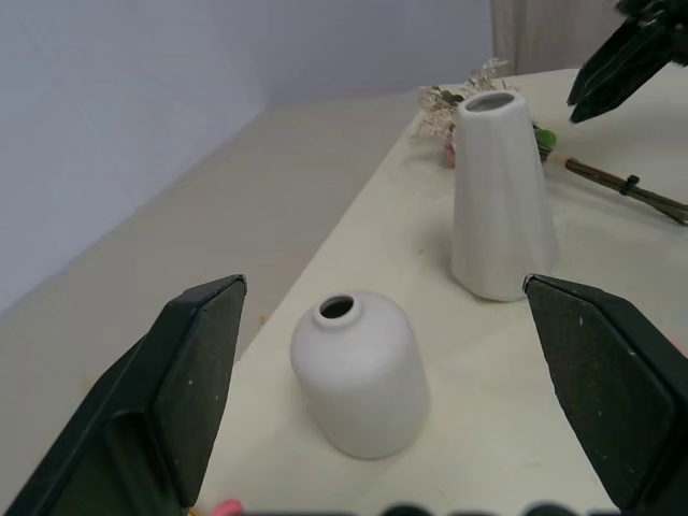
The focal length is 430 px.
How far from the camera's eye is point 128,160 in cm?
67.8

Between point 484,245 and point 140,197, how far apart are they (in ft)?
1.96

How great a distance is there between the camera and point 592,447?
0.251 ft

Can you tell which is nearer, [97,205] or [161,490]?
[161,490]

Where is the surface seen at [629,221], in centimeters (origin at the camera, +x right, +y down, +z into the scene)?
(23.9, -3.2, 35.2)

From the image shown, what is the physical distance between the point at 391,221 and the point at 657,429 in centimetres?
40.6

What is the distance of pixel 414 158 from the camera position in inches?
22.15

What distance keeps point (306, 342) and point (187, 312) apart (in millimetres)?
161

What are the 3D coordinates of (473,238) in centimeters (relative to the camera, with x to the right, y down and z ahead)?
(9.2, -1.6, 30.2)

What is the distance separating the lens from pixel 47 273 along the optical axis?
58.3cm

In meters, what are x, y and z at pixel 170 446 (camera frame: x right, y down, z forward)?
(-0.026, 0.028, 0.063)

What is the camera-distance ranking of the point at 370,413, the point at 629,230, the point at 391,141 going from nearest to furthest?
the point at 370,413
the point at 629,230
the point at 391,141

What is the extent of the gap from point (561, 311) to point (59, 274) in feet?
2.23

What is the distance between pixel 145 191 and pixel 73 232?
13.7cm

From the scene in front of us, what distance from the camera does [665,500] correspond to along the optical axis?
6.2 cm

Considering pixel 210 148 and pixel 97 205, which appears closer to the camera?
pixel 97 205

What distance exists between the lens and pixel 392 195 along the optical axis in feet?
1.66

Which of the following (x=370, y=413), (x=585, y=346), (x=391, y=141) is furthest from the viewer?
(x=391, y=141)

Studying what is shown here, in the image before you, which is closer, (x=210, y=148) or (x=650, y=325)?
(x=650, y=325)

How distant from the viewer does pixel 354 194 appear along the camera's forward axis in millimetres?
539

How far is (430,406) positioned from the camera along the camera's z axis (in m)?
0.28

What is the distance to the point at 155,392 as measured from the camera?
0.197 feet

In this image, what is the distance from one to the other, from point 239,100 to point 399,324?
2.553 feet
